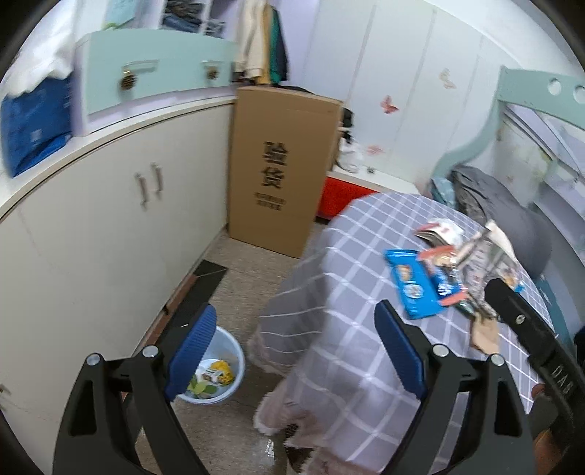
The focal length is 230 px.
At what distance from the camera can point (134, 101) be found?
0.434 m

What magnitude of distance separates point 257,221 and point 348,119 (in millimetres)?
846

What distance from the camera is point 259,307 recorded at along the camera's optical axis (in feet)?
3.194

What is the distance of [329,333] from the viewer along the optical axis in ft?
0.611

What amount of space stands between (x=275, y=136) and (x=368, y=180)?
695 millimetres

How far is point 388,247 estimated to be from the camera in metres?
0.286

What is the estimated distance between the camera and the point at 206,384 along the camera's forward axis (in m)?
0.611

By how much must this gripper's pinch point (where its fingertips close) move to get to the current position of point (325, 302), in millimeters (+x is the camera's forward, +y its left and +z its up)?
(79, -31, -22)

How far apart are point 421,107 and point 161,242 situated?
5.429 ft

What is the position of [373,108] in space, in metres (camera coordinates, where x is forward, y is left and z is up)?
(1.240, -0.536, 0.901)

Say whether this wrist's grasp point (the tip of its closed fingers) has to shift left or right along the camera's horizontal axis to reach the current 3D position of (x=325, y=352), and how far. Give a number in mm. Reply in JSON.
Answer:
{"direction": "right", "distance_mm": 28}

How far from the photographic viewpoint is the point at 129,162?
1.436ft

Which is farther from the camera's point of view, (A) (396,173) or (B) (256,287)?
(A) (396,173)

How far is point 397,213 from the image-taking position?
36.8cm

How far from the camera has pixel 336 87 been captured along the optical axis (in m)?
1.207

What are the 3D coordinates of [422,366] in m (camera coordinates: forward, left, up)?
(0.062, -0.046, -0.043)

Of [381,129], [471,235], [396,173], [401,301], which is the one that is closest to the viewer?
[401,301]

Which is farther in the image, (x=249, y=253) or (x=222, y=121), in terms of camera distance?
(x=249, y=253)

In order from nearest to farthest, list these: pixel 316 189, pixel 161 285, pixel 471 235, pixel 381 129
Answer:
pixel 471 235 < pixel 161 285 < pixel 316 189 < pixel 381 129

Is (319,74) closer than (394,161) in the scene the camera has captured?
Yes

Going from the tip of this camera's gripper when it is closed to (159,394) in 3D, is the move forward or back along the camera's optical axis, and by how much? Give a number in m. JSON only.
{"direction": "back", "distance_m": 0.083}

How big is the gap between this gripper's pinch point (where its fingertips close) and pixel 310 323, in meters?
0.179

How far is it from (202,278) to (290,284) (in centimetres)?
80.0

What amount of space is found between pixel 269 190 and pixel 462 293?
3.037 feet

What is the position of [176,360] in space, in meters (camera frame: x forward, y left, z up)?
(0.066, 0.042, -0.043)

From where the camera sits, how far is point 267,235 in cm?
119.5

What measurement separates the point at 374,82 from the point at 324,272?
1480 mm
